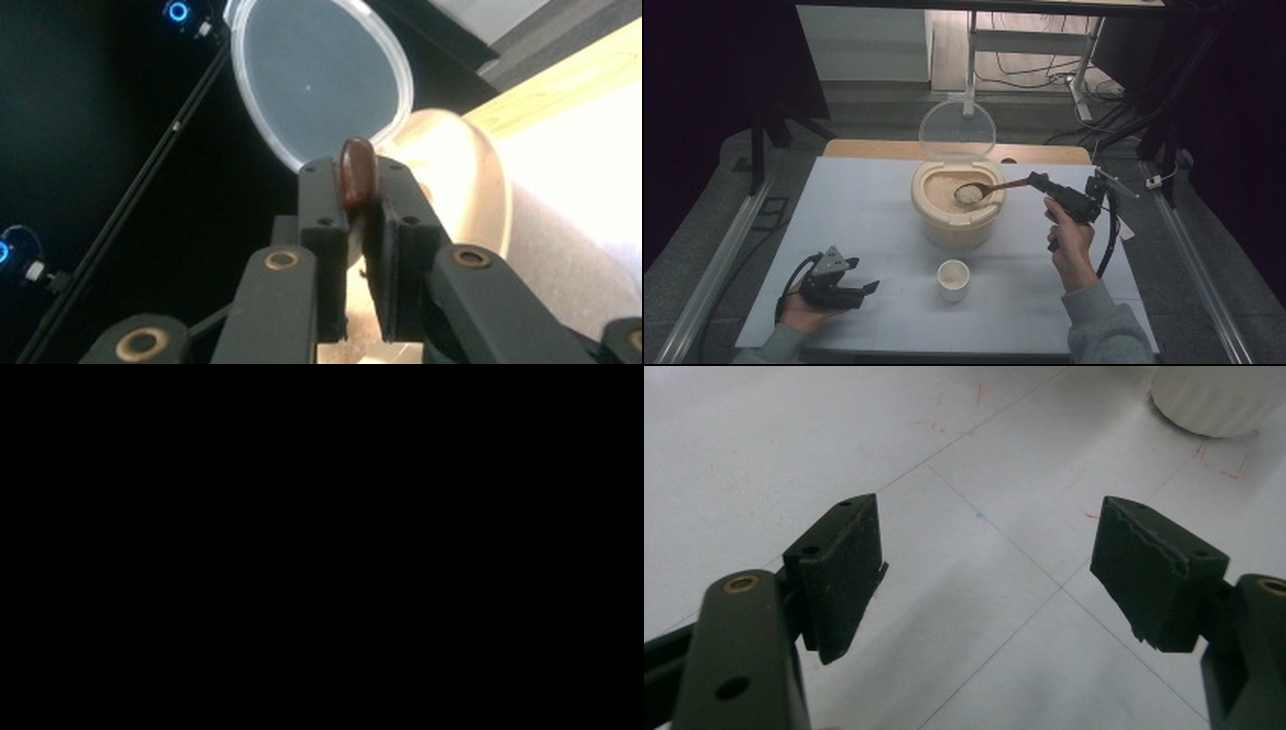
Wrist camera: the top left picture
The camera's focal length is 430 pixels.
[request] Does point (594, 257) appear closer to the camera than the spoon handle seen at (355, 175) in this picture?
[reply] no
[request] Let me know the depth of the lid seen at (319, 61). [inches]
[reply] 10.2 inches
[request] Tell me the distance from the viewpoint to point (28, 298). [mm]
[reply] 1035 millimeters
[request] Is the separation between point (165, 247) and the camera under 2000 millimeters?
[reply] yes
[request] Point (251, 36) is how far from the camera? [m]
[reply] 0.293 meters
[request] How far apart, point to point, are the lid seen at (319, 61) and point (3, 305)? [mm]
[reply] 1135 millimeters
